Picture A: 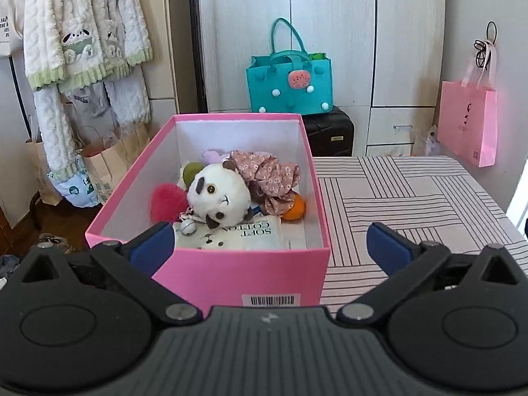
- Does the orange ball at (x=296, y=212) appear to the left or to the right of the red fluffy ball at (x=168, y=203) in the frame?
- right
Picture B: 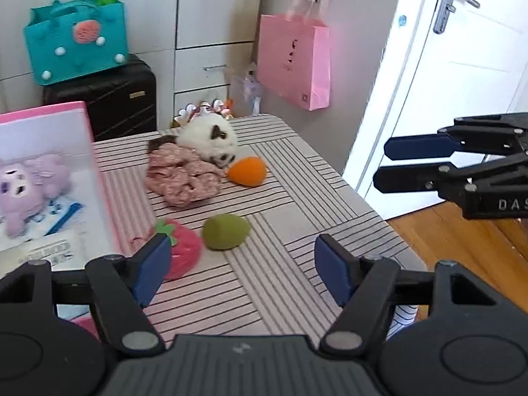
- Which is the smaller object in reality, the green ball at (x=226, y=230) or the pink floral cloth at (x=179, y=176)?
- the green ball
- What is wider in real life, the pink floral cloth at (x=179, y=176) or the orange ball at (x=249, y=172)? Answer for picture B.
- the pink floral cloth
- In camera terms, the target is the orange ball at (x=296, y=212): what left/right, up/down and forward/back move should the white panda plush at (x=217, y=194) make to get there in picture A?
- right by 91 millimeters; down by 31 millimeters; forward by 56 millimeters
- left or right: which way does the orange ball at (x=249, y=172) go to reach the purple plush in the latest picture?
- left
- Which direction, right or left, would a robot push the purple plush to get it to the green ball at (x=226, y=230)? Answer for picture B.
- right
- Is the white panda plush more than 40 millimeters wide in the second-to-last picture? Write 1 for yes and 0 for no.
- 1
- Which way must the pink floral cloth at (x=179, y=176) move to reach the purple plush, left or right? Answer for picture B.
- left
